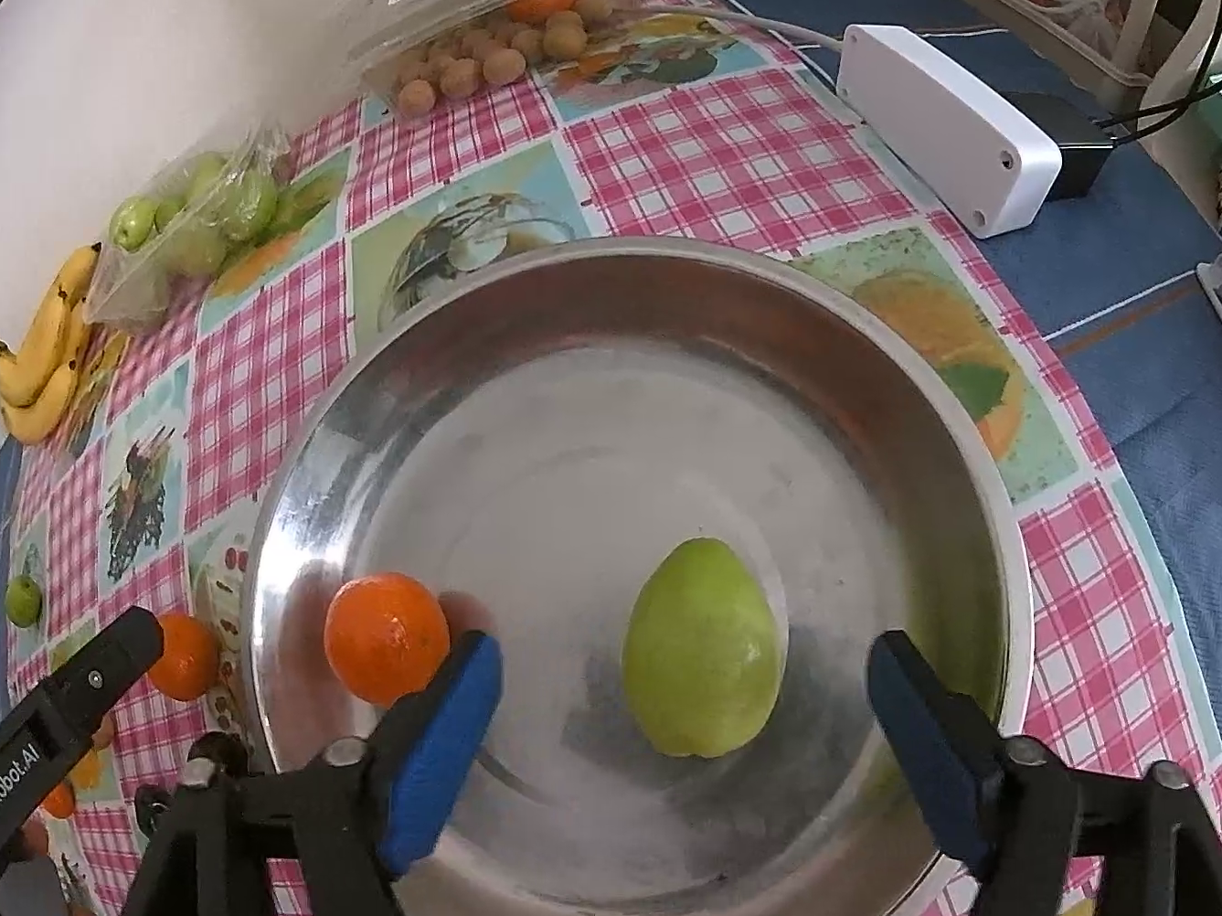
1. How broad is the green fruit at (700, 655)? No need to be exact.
4 centimetres.
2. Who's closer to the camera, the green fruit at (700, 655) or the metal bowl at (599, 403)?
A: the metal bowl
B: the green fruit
B
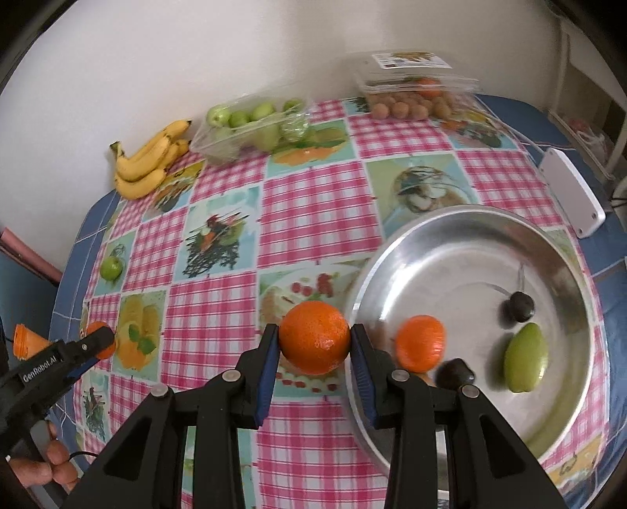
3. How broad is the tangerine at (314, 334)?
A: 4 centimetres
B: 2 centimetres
A
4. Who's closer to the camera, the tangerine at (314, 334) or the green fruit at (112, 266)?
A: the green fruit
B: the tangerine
B
